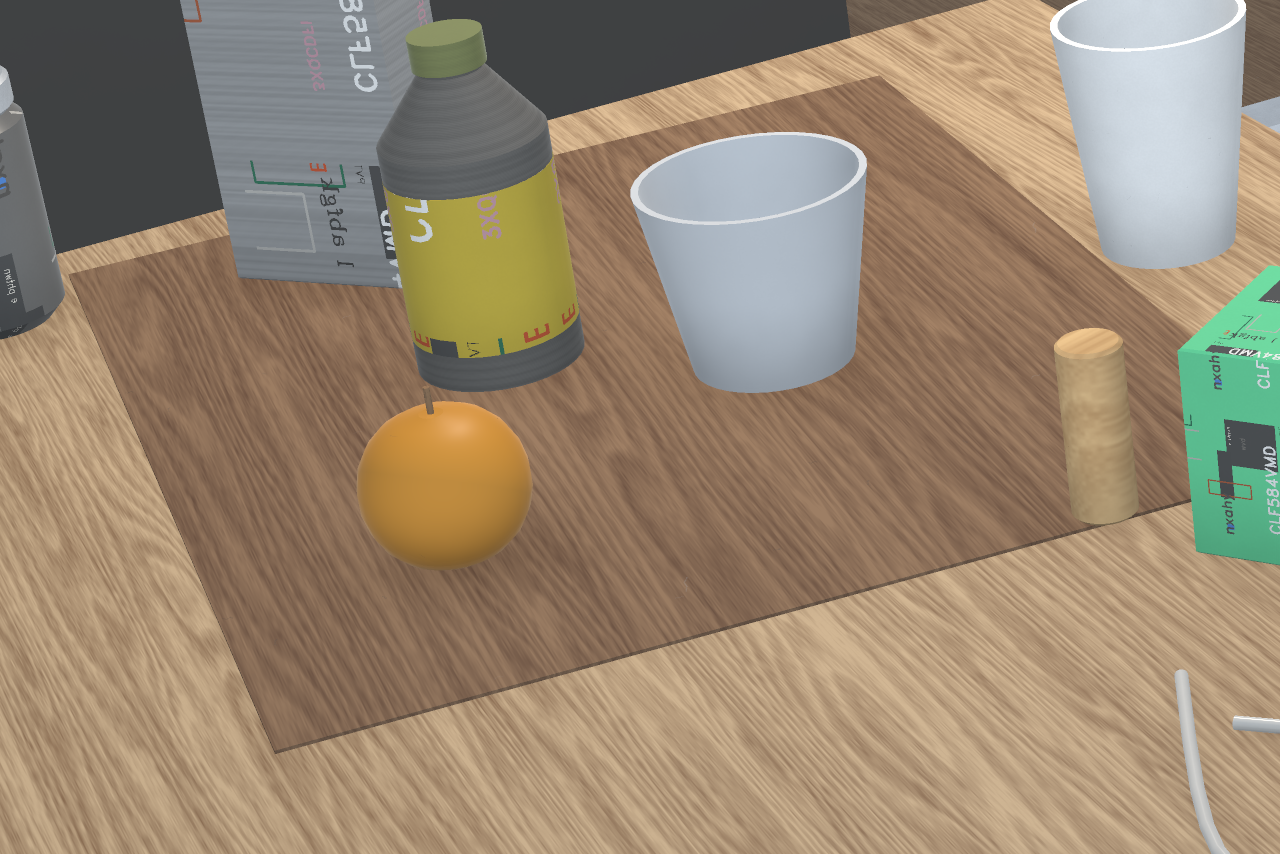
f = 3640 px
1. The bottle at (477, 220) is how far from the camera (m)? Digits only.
1.4
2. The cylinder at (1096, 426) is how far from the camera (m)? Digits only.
1.2
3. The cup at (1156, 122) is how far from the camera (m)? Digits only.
1.4
